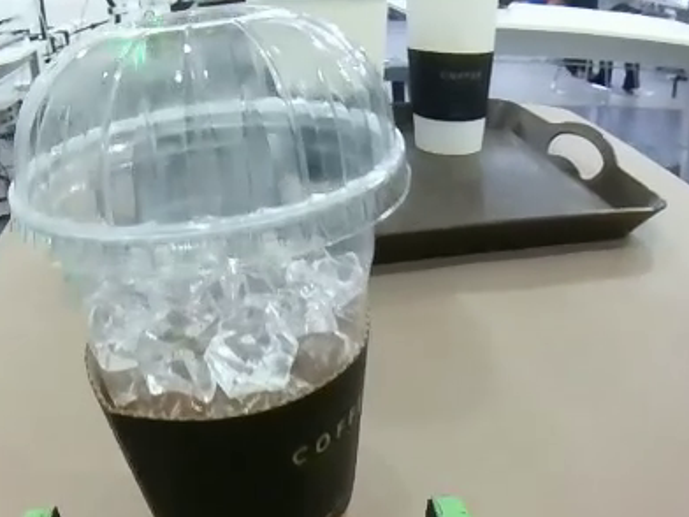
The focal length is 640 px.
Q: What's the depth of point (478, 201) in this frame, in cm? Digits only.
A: 47.5
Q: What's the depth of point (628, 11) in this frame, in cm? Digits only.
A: 444.8
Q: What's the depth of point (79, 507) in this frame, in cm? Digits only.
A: 22.7
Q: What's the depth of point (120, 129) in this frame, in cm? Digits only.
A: 11.2
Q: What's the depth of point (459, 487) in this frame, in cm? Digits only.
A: 23.6
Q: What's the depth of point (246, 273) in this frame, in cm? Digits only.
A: 12.0
